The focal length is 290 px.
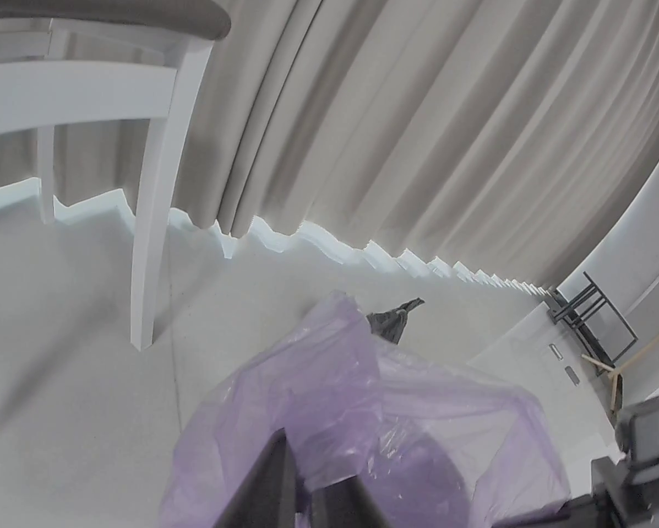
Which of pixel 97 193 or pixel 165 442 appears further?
pixel 97 193

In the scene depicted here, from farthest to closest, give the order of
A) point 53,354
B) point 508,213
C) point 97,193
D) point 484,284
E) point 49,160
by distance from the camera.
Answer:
point 484,284 → point 508,213 → point 97,193 → point 49,160 → point 53,354

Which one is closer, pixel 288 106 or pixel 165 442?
pixel 165 442

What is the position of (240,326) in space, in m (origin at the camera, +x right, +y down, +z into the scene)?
(-0.175, 0.123, 0.537)

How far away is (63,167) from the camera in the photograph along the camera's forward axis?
419 mm

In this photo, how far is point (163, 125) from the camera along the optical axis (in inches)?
8.00

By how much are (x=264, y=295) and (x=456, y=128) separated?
0.70 meters

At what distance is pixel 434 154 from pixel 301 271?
51.7 centimetres

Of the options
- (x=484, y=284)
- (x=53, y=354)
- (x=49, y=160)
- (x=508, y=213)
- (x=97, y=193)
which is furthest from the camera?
(x=484, y=284)

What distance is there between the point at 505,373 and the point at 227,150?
1.10 m

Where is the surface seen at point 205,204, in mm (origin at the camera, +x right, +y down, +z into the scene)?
(-280, -139, 608)

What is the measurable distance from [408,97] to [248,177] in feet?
1.45

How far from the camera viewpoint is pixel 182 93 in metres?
0.20

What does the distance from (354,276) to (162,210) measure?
26.61 inches

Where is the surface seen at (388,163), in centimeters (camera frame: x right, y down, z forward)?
(15.9, -26.6, 74.0)

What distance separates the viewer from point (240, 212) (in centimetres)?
64.9

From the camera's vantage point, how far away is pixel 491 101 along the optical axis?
69.2 centimetres

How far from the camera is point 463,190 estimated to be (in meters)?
0.92

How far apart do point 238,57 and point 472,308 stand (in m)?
1.18

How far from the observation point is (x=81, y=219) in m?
0.50

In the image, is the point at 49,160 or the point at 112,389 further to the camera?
the point at 49,160

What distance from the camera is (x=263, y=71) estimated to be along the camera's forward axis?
464mm

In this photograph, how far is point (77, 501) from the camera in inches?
7.33
